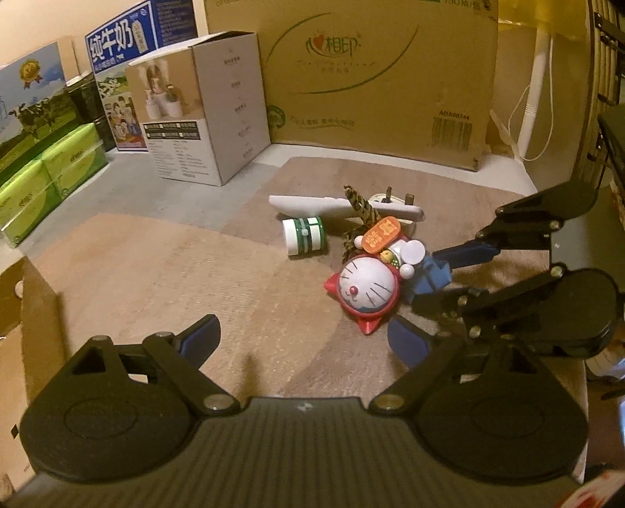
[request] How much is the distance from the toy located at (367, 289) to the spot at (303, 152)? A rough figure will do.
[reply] 282 mm
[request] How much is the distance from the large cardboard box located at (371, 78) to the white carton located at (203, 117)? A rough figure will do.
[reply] 212 mm
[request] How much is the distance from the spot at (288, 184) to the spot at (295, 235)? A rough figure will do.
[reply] 125 mm
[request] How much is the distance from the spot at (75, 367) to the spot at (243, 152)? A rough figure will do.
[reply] 357 mm
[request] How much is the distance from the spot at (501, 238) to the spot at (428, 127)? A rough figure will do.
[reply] 223 mm
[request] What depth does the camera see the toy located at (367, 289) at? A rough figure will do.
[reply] 185 mm
